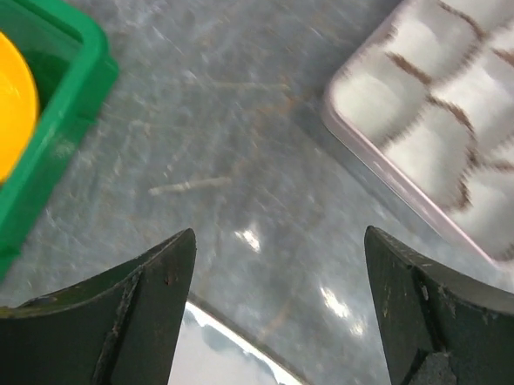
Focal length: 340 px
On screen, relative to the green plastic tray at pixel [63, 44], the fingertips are lower.
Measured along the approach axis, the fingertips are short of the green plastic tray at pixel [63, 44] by 0.18 m.
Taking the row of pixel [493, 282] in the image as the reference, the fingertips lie above it.
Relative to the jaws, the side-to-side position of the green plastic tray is 0.17 m to the left.
